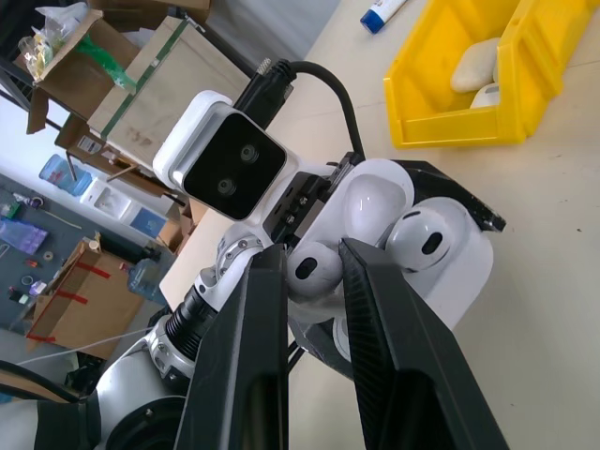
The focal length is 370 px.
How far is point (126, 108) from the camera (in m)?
1.010
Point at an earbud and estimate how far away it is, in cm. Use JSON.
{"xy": [422, 238], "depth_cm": 11.2}
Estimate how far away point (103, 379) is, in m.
0.283
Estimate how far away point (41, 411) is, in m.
0.252
